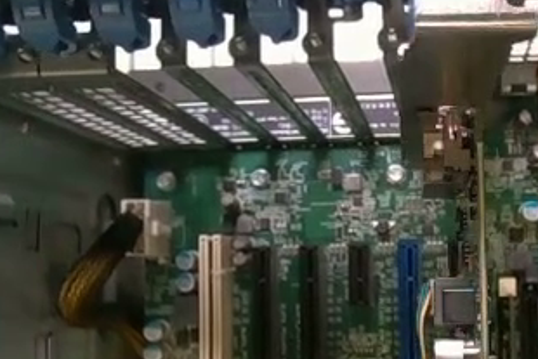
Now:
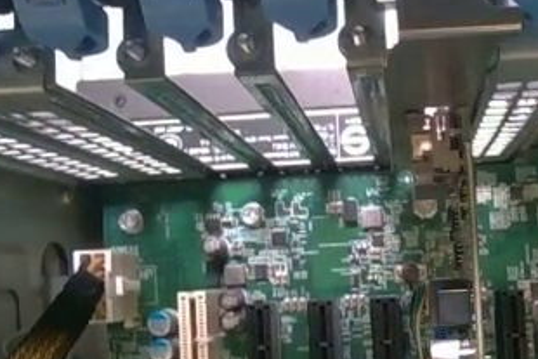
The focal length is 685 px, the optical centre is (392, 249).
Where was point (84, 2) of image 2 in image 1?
[136, 15]
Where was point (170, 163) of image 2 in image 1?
[197, 135]
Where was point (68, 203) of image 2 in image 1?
[118, 165]
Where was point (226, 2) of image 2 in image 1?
[228, 16]
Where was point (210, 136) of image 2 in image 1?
[229, 115]
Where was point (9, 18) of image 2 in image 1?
[87, 24]
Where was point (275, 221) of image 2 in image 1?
[277, 183]
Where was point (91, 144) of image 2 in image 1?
[137, 115]
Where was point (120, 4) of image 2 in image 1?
[159, 16]
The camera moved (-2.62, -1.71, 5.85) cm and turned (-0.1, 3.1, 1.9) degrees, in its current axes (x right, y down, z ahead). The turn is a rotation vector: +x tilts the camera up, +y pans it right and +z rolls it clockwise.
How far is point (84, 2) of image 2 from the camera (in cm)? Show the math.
In image 1: (136, 15)
Lens distortion: small
Corrected for the turn = (136, 15) rotated by (0.1, -3.1, -1.9) degrees = (85, 18)
Disparity in y = 18 - 2 = 16 px
Pixels from centre = 18 - 249 = -231 px
Depth = (focal length · move down - pixels from centre · move ahead) / disparity = (685 · (-1.71) - (-231) · 5.85) / 16 = (-1171.35 - (-1351.35)) / 16 = 180 / 16 = 11.2 cm
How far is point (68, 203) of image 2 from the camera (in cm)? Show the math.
In image 1: (118, 165)
Lens distortion: small
Corrected for the turn = (118, 165) rotated by (0.1, -3.1, -1.9) degrees = (71, 172)
Disparity in y = 172 - 203 = -31 px
Pixels from centre = 172 - 249 = -77 px
Depth = (focal length · move down - pixels from centre · move ahead) / disparity = (685 · (-1.71) - (-77) · 5.85) / (-31) = (-1171.35 - (-450.45)) / (-31) = -720.9 / (-31) = 23.3 cm
